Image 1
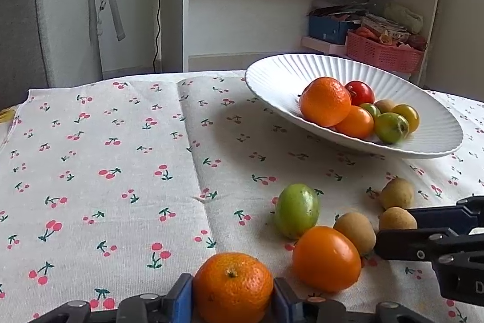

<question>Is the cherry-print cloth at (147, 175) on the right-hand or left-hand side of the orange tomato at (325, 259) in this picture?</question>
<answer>left</answer>
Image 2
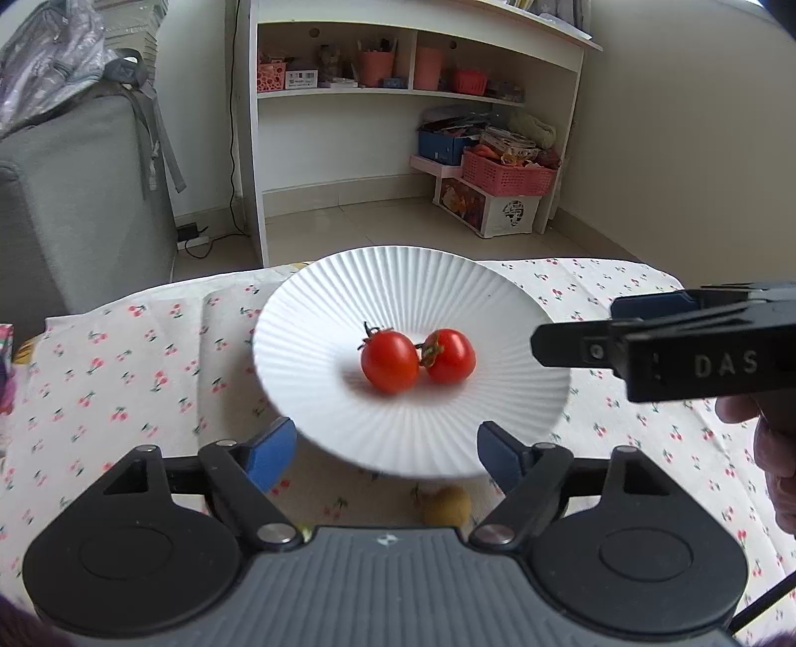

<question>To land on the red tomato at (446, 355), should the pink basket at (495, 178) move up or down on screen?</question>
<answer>down</answer>
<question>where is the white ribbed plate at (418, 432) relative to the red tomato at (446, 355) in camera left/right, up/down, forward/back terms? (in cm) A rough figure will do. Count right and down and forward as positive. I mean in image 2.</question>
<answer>(-2, 4, -3)</answer>
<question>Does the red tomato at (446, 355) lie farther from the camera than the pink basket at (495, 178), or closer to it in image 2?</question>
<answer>closer</answer>
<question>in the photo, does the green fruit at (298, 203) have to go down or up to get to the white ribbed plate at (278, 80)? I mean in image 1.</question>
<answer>up</answer>
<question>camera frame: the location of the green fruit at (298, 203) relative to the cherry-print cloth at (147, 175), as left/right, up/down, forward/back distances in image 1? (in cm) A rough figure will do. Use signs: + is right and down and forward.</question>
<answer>(10, 2, -5)</answer>
